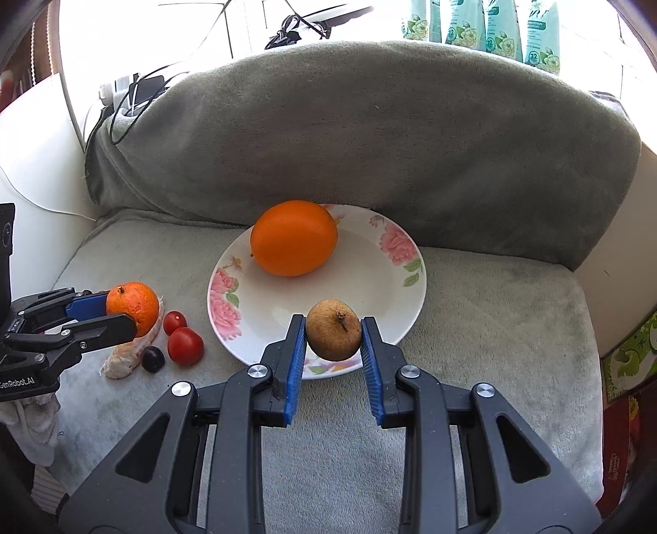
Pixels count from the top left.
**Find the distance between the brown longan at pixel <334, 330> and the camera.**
Relative to the camera, the brown longan at pixel <334, 330> sits at a depth of 10.7 cm.

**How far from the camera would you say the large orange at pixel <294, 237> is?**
Seen from the camera, the large orange at pixel <294, 237> lies at a depth of 19.8 cm.

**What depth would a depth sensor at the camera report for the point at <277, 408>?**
From where the picture was taken, the point at <277, 408> is about 6.6 cm away.

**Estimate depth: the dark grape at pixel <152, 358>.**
The dark grape at pixel <152, 358> is at a depth of 17.0 cm.

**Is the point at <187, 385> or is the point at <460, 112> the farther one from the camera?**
For the point at <187, 385> versus the point at <460, 112>, the deeper object is the point at <460, 112>.

